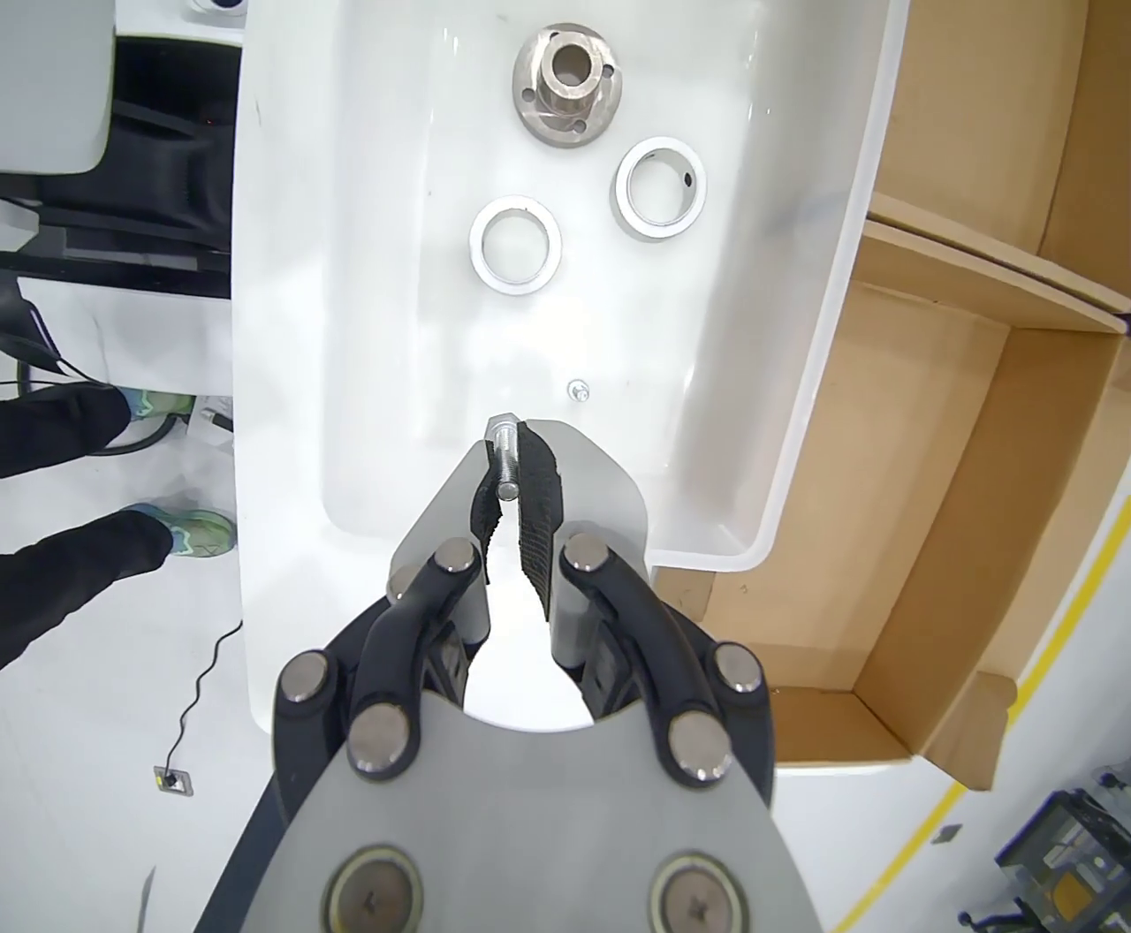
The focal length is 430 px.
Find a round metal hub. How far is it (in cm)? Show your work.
Position in the image: (567, 76)
Edge pixels: (512, 85), (621, 85)
Size in pixels = 621 - 512 = 109 px
Physical size ~ 5.5 cm
Depth = focal length * physical size / size in pixels = 430 * 5.5 / 109 = 21.7 cm
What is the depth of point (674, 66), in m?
0.215
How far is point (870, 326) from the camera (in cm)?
25.9
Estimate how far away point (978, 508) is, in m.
0.275
